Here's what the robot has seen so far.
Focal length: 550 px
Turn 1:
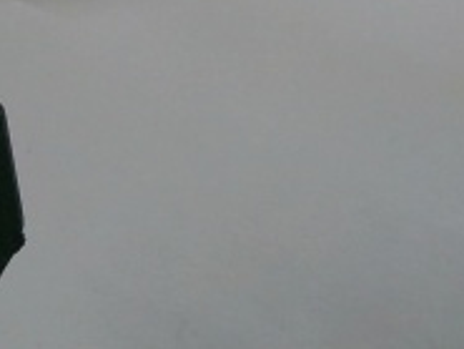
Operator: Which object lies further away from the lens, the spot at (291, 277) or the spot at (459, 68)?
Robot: spot at (459, 68)
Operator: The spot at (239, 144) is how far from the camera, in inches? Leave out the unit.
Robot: 8.7
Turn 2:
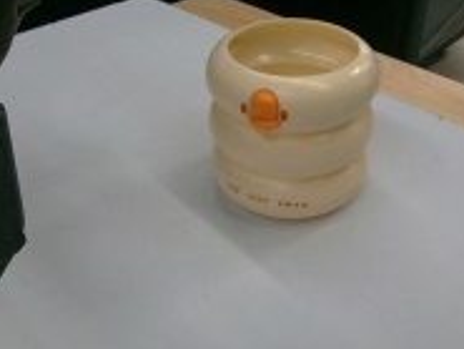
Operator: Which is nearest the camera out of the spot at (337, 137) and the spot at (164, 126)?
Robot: spot at (337, 137)
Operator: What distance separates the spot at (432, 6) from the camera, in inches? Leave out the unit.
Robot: 65.0
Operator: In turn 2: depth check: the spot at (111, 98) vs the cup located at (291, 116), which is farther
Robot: spot at (111, 98)
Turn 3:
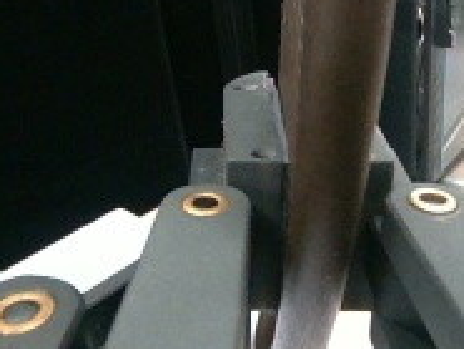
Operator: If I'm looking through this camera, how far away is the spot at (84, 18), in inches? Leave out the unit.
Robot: 45.5
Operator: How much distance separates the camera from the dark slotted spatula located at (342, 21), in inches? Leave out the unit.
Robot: 2.2
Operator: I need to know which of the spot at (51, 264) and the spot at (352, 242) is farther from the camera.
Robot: spot at (51, 264)
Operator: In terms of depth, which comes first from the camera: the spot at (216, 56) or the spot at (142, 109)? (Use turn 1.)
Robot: spot at (142, 109)
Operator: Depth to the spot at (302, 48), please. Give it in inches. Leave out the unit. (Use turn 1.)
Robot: 11.2
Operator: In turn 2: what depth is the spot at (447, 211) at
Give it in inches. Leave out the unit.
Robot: 13.7
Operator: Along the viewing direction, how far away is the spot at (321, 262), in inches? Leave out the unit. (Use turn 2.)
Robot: 12.5
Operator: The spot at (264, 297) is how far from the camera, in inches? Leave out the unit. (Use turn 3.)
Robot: 3.5
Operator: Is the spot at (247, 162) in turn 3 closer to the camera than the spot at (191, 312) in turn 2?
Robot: Yep
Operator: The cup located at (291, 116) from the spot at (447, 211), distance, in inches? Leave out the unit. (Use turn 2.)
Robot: 5.3
